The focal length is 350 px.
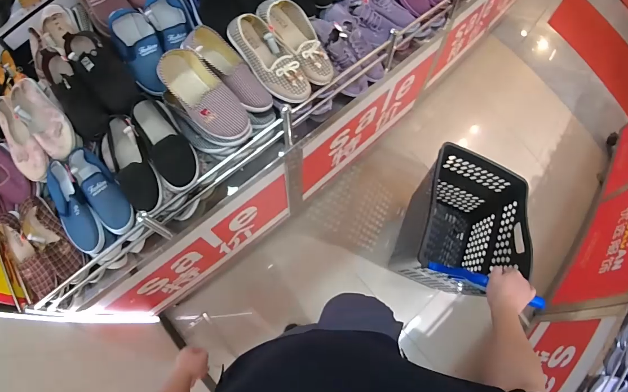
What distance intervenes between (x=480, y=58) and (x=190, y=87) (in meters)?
2.01

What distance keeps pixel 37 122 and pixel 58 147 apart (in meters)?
0.08

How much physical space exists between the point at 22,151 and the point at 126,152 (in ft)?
0.90

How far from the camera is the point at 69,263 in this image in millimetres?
623

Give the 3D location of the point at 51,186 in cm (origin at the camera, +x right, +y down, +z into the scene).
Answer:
(-57.7, -1.5, 61.2)

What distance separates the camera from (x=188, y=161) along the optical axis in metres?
0.68

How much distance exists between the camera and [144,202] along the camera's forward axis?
66.2 cm

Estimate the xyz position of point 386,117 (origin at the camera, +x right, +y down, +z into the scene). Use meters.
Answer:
(0.291, -0.297, 1.317)

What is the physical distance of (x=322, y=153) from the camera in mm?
1054

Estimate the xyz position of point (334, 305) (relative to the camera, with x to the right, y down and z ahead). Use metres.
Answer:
(0.061, 0.288, 0.892)

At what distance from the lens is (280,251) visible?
1462 millimetres

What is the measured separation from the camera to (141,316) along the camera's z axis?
3.526ft

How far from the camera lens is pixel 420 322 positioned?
4.49 metres

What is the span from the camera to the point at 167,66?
0.63 metres

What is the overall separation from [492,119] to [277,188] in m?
1.75

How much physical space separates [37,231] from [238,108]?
536 millimetres

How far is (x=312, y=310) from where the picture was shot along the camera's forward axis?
4.860 ft

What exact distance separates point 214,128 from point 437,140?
1640mm
